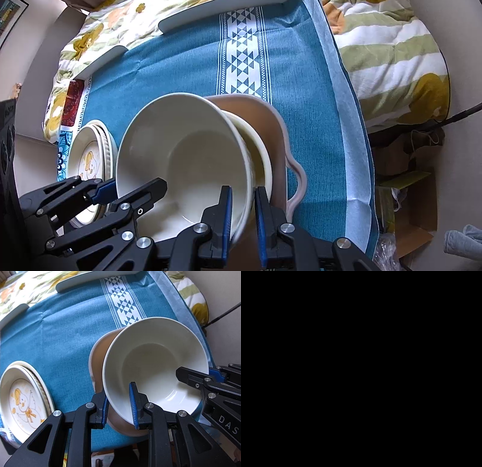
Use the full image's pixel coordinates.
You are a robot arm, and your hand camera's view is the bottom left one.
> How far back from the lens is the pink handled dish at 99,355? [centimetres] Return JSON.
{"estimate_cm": 12.9}
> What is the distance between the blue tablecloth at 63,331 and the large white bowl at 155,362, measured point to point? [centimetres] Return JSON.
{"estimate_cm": 18.5}
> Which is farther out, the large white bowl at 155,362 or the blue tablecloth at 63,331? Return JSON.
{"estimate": "blue tablecloth"}
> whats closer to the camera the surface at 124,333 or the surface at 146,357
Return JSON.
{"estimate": "surface at 124,333"}
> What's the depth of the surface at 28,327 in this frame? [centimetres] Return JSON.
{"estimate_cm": 19.0}
